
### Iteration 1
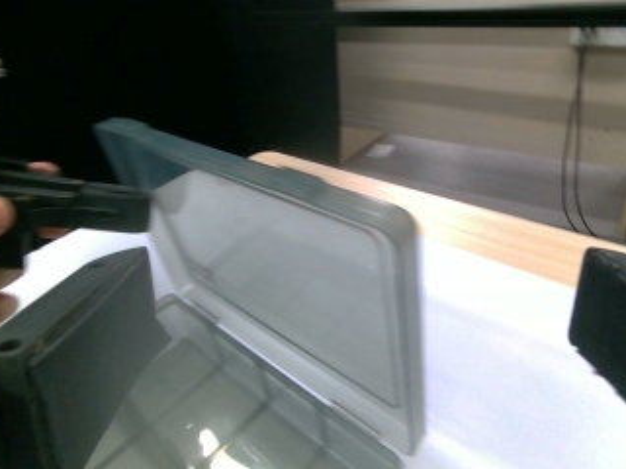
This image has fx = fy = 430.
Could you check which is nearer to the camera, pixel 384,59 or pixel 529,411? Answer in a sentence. That would be pixel 529,411.
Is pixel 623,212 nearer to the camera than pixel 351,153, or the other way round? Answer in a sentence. That would be pixel 623,212.

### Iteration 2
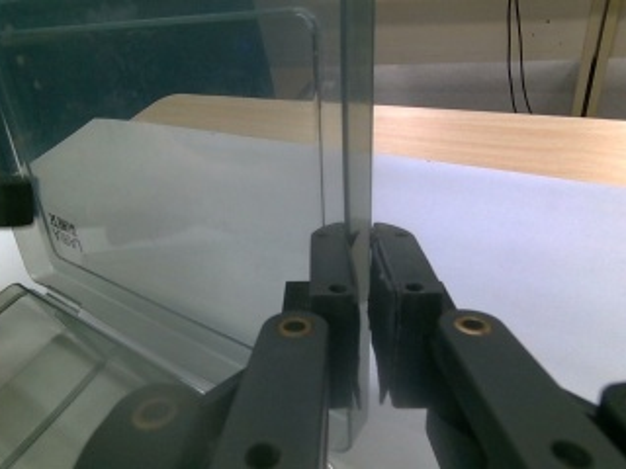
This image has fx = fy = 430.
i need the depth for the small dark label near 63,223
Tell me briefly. 0.7 feet, roughly.
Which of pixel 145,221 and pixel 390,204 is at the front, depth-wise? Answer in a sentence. The closer one is pixel 145,221.
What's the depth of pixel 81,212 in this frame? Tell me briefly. Estimated at 0.7 feet.

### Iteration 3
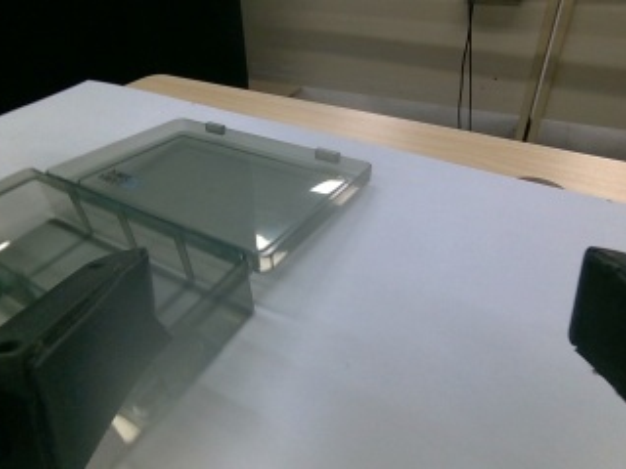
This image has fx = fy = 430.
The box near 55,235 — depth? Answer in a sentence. It's 1.0 feet away.
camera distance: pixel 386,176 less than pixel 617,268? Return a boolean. false
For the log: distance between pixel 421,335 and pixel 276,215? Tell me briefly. Approximately 0.4 feet.
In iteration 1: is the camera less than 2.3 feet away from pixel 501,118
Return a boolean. false
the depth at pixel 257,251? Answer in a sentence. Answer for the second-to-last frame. The depth is 0.5 feet.
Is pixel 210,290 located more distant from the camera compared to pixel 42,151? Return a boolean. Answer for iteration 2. false
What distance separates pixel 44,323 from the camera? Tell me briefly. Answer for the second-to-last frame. Depth: 0.8 feet.
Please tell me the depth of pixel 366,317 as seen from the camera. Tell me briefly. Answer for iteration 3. Close to 0.7 feet.
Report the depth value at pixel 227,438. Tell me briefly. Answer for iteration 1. Depth: 0.8 feet.
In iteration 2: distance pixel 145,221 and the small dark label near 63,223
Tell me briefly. 0.2 feet or so.
